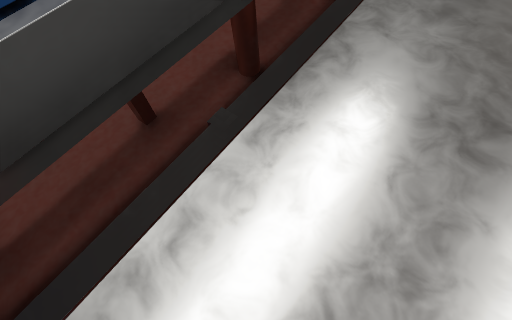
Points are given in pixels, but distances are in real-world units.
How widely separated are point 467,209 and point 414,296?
0.458ft

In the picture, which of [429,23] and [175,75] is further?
[175,75]

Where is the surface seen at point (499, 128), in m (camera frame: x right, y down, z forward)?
(0.369, -0.048, 0.422)

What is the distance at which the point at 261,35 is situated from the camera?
1935 mm

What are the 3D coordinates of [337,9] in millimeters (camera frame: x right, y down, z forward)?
(360, -666, 1230)

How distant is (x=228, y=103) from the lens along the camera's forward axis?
163.7cm

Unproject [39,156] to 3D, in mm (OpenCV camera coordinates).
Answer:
(-322, -5, 414)

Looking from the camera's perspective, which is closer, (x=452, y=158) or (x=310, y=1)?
(x=452, y=158)

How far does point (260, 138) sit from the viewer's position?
0.45 meters

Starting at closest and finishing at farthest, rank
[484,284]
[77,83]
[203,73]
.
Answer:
[484,284], [77,83], [203,73]

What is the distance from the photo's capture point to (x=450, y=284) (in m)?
0.32

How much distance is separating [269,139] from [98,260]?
2.020 feet

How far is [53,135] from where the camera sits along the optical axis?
415 mm

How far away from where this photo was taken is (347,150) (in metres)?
0.42

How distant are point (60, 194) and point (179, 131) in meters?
0.67

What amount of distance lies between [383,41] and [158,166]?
1.21 m

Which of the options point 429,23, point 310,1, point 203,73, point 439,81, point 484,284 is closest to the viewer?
point 484,284

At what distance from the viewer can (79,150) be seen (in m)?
1.54

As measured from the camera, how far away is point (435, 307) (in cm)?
31.1

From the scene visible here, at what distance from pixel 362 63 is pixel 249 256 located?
39.8cm

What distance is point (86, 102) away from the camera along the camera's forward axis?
16.54 inches

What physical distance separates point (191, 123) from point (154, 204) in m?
0.84

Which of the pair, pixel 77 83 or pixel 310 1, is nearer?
pixel 77 83
